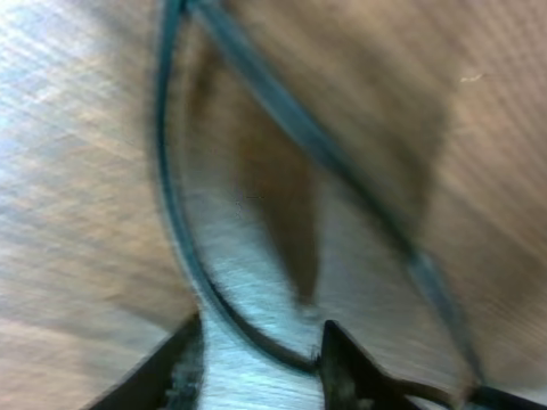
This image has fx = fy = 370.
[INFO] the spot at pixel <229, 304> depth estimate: 9 centimetres.
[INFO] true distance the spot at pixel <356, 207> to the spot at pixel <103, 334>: 7 centimetres.
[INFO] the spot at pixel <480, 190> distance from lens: 10 centimetres.
